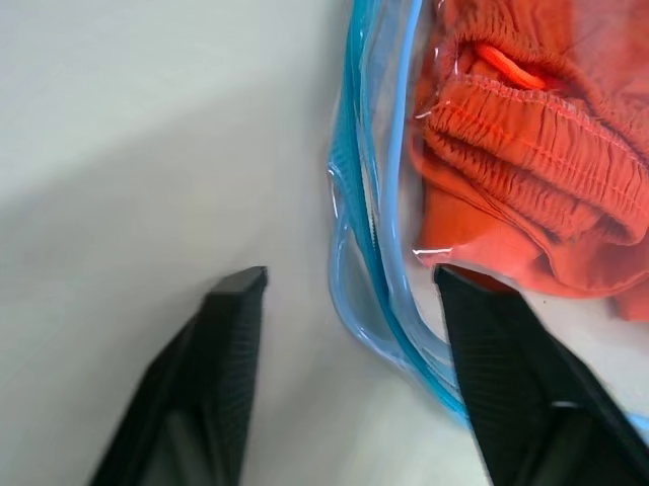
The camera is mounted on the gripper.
Given the surface at 232,303 and the surface at 479,133, return the one closer to the camera. the surface at 232,303
How far is the surface at 355,375 from the surface at 232,303? 5.0 cm
From where this photo was taken, how far away is the surface at 610,266? 14.2 cm
Straight-line distance, the surface at 430,225 to the surface at 479,133? 3.1 cm
What's the camera's distance to the surface at 467,282? 8.5 cm
